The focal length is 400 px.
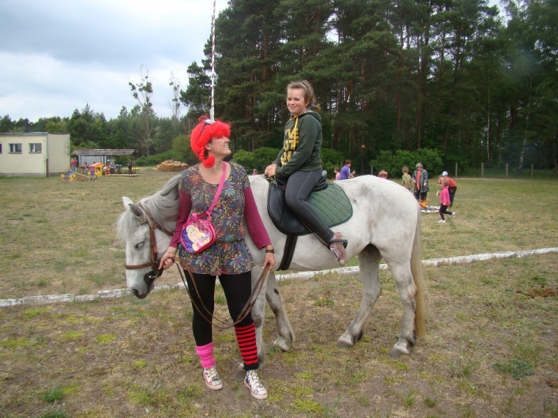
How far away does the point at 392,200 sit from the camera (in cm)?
388

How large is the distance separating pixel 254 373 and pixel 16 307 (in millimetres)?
3368

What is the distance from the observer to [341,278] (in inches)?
245

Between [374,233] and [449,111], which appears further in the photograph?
[449,111]

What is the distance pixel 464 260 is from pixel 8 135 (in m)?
34.5

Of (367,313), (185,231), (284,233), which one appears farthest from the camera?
(367,313)

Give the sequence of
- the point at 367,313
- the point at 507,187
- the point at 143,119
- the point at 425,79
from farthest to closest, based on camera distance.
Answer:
the point at 143,119
the point at 425,79
the point at 507,187
the point at 367,313

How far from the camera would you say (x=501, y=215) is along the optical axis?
43.5 feet

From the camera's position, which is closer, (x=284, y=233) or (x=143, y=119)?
(x=284, y=233)

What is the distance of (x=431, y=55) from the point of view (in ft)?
112

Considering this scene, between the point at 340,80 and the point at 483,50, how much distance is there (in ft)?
49.9

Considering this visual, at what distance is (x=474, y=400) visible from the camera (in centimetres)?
312

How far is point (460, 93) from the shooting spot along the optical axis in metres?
36.1

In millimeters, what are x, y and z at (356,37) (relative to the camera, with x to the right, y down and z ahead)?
(6138, -13637, 31875)

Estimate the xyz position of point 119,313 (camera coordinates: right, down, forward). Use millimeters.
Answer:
(-1890, 1245, 4746)

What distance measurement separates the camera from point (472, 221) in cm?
1218

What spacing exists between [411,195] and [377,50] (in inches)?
1119

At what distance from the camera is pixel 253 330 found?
10.3ft

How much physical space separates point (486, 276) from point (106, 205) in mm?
13484

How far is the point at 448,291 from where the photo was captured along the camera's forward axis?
565cm

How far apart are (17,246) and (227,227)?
283 inches

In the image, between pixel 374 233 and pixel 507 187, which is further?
pixel 507 187

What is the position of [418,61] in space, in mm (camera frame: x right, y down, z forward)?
(11799, -12509, 33938)
